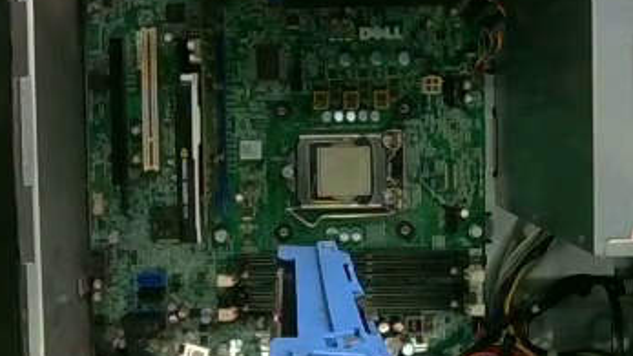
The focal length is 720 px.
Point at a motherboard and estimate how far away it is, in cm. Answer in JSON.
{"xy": [261, 117], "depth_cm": 44.4}
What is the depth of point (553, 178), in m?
0.352
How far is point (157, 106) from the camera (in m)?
0.431
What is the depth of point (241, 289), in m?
0.440
